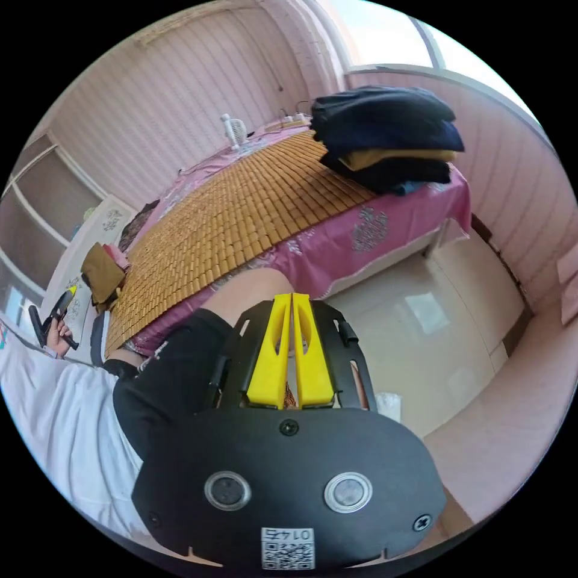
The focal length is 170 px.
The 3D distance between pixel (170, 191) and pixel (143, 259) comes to 100.6 cm.
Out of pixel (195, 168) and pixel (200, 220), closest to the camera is pixel (200, 220).
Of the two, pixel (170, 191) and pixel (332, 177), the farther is pixel (170, 191).
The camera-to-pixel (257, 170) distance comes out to 63.0 cm.
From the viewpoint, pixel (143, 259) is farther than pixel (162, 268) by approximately 14.5 cm.
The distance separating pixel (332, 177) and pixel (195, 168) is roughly 158.6 cm.
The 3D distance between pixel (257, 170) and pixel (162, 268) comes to 57.9 cm.
